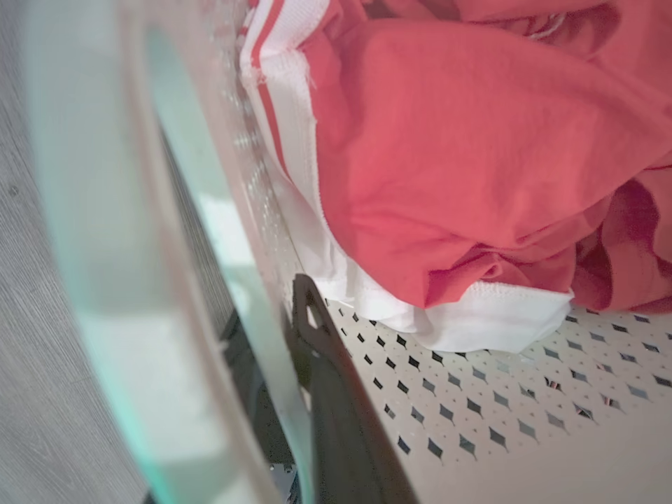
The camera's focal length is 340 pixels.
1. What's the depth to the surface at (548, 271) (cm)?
17.3 cm
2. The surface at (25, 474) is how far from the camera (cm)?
42.4 cm
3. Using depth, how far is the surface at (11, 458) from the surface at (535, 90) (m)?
0.689 m
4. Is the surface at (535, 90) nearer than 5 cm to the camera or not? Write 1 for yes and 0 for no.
0
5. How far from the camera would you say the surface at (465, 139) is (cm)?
12.8 cm
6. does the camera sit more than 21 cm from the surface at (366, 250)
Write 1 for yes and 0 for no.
0
